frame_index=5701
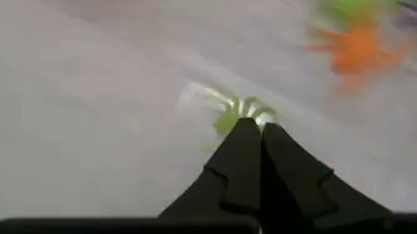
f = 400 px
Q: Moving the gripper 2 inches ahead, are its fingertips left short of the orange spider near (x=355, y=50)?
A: no
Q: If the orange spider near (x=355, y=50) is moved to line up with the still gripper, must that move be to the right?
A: no
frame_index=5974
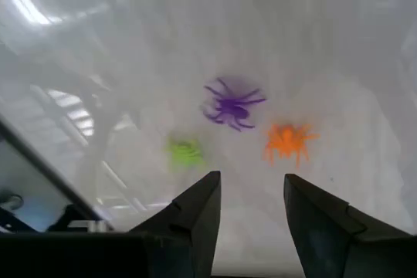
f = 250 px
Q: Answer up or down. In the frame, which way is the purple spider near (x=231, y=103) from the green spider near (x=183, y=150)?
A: up
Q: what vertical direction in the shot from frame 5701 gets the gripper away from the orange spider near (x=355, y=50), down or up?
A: down
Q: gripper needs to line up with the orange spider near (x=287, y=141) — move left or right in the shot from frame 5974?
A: right
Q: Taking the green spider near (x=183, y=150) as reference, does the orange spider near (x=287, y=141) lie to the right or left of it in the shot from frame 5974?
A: right
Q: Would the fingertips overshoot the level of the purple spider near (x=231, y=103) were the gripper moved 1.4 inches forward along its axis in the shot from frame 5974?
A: no
